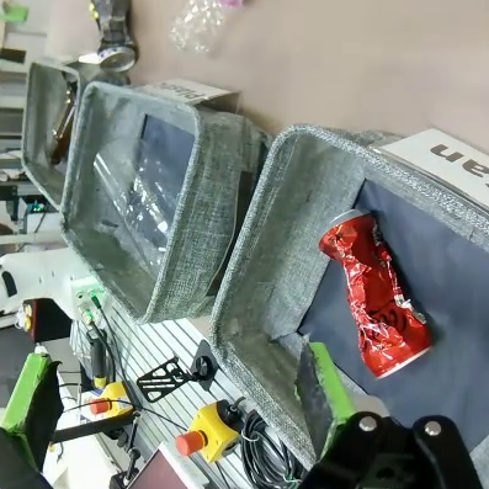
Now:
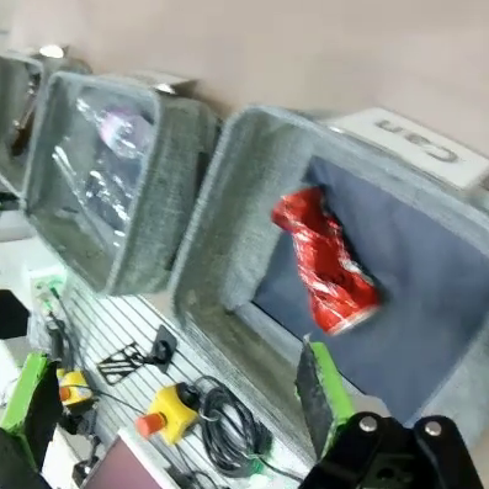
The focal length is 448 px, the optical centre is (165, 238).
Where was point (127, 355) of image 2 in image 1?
[168, 371]
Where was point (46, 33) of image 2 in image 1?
[84, 38]
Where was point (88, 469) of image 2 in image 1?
[126, 481]
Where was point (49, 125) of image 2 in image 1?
[86, 136]
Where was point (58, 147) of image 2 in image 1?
[98, 157]
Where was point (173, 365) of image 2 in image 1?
[215, 382]
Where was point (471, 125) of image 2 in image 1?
out of view
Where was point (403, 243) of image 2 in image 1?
[459, 278]
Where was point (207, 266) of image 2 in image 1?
[250, 294]
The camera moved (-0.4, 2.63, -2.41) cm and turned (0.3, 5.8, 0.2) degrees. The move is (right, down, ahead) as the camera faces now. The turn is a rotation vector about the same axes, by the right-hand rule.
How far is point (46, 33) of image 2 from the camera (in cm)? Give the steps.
In image 1: (84, 38)
Lens distortion: too large to triangulate
Estimated depth ≈ 79.6 cm
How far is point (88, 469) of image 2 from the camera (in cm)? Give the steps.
In image 1: (126, 481)
Lens distortion: too large to triangulate
Estimated depth ≈ 90.1 cm
